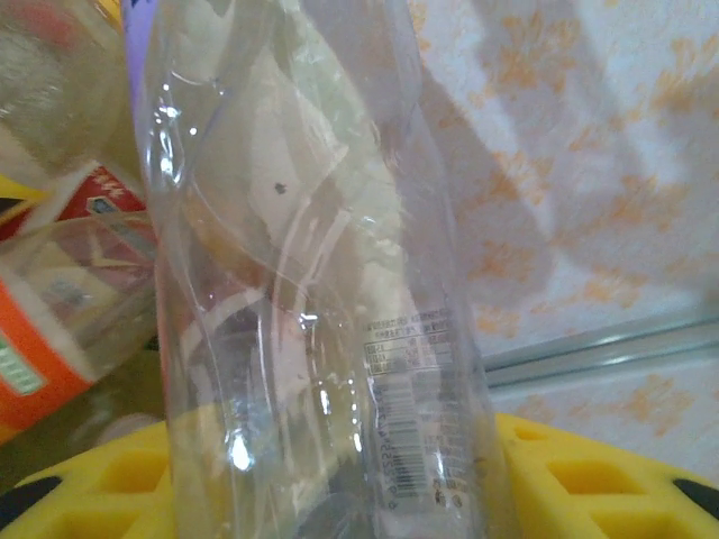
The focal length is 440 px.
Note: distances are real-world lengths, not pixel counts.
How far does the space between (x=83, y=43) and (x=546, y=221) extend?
331 mm

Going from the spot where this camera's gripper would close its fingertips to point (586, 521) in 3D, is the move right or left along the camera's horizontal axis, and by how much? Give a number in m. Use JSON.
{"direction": "right", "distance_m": 0.027}

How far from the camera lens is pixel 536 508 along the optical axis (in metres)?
0.062

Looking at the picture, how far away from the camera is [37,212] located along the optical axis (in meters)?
0.169

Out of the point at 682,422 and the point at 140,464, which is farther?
the point at 682,422

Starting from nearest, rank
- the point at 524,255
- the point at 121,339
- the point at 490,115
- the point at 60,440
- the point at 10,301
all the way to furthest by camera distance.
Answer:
the point at 10,301 → the point at 121,339 → the point at 60,440 → the point at 490,115 → the point at 524,255

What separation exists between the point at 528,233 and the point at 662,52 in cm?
16.1

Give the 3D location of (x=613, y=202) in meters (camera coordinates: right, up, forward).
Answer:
(0.191, 0.048, 0.333)

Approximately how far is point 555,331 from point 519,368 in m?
0.059

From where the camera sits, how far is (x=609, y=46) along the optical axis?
0.853 ft

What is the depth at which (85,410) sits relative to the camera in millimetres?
207

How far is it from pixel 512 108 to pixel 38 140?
27.4 centimetres

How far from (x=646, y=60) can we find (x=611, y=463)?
0.277 metres

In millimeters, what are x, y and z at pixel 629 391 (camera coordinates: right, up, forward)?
(243, -115, 398)

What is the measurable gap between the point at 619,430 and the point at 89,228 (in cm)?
42.7

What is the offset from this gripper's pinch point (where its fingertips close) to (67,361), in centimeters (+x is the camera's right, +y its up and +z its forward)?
(-9.8, 0.4, 4.9)

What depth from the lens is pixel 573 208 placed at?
347mm

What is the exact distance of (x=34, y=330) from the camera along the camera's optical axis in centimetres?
13.7

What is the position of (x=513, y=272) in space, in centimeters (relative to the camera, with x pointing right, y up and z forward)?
(14.2, -0.6, 41.7)

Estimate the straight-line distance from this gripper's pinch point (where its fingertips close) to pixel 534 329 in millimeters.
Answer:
416

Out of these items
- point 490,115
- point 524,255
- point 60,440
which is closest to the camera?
point 60,440

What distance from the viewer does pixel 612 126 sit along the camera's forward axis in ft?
0.959

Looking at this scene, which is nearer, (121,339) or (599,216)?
(121,339)

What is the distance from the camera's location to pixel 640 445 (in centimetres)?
36.3

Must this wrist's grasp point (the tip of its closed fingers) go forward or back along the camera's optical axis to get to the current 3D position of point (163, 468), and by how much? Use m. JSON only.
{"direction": "back", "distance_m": 0.024}

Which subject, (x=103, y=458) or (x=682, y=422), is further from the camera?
(x=682, y=422)

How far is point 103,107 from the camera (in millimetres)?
171
